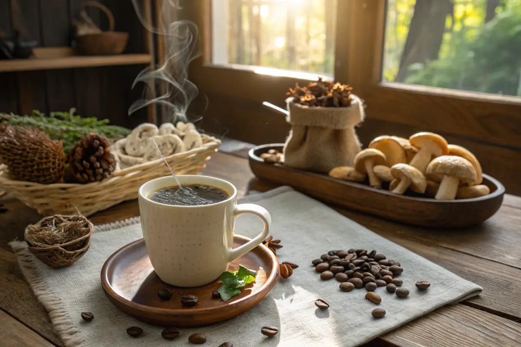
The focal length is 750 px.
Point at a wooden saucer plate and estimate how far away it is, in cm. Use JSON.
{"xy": [146, 284], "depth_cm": 73.1}
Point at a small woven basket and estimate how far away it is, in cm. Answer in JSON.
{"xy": [62, 249], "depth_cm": 76.0}
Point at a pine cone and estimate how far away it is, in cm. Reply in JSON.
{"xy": [90, 159], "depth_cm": 89.6}
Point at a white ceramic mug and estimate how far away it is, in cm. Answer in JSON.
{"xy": [194, 232], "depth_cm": 70.4}
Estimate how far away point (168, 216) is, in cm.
69.9
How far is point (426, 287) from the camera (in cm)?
74.6
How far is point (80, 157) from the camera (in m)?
0.900
